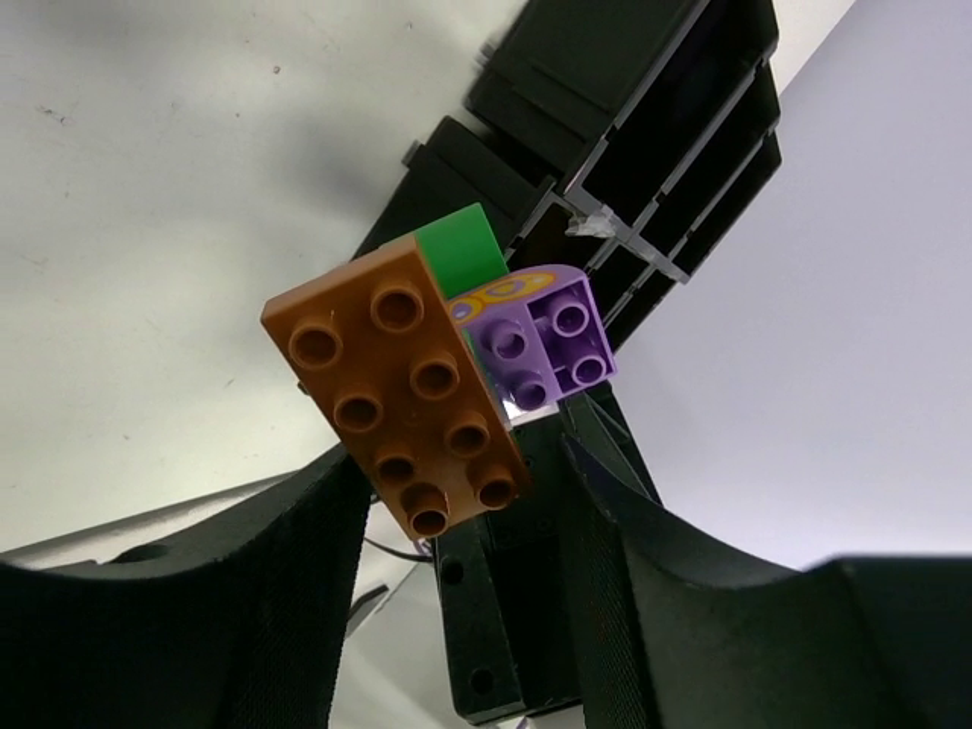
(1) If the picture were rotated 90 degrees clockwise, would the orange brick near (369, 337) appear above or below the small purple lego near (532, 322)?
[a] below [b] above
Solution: b
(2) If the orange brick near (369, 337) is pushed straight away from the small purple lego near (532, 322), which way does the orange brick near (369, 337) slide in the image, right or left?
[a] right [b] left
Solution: b
